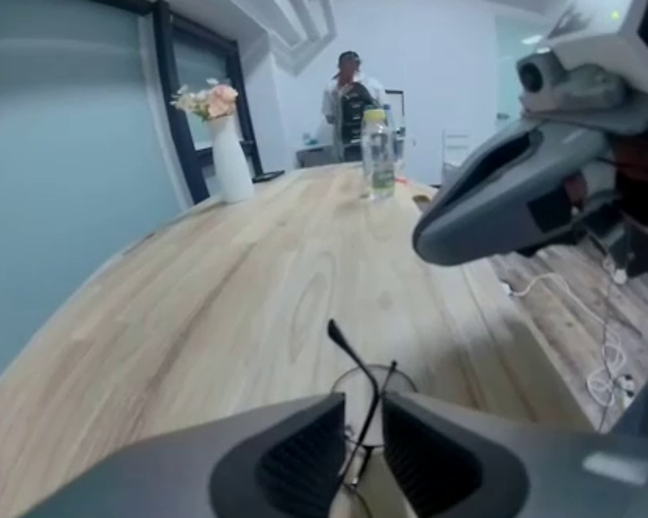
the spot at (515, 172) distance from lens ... 8.1cm
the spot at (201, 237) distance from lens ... 45.8cm
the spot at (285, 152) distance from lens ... 197.3cm
